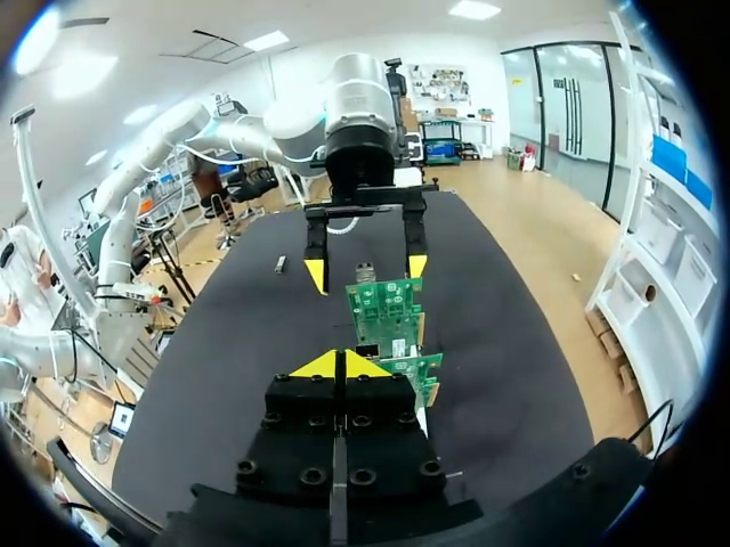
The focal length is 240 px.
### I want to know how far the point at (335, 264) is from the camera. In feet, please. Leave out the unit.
1.6

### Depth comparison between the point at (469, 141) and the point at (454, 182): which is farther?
point at (469, 141)

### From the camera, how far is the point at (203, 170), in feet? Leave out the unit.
6.4

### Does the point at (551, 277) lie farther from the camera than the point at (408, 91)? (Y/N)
N

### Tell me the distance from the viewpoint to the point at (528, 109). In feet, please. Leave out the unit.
8.3

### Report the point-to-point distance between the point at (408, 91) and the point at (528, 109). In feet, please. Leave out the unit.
6.9

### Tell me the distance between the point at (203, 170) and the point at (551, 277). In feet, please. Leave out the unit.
10.2

